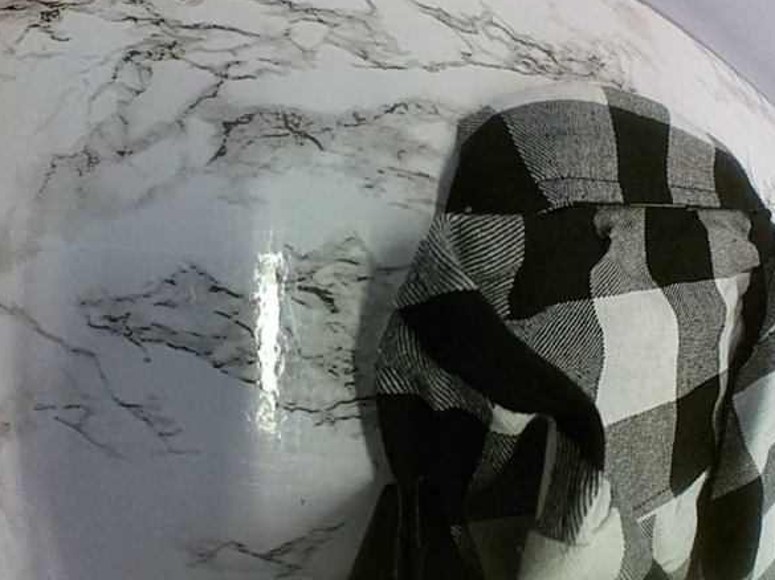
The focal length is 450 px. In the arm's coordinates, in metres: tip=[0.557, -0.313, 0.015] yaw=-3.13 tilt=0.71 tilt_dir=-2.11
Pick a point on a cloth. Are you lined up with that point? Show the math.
Cloth: pixel (592, 348)
Going straight down, the gripper lands at: (401, 497)
Gap right in the image ≈ 0.052 m
Gap up in the image ≈ 0.034 m
Image right, in the arm's axes = (cos(yaw), sin(yaw)) = (cos(-3.13), sin(-3.13)) = (-1.000, -0.012)
Image up, in the arm's axes = (-sin(yaw), cos(yaw)) = (0.012, -1.000)
Move = gap right × image right + gap up × image up = 0.052 × (-1.000, -0.012) + 0.034 × (0.012, -1.000) = (-0.052, -0.035) m
Target = tip + move = (0.557, -0.313) + (-0.052, -0.035) = (0.505, -0.348) m
Distance to move = √((-0.052)² + (-0.035)²) = 0.063 m
Lined up (within 0.02 m)? 0.063 ≥ 0.02, so no
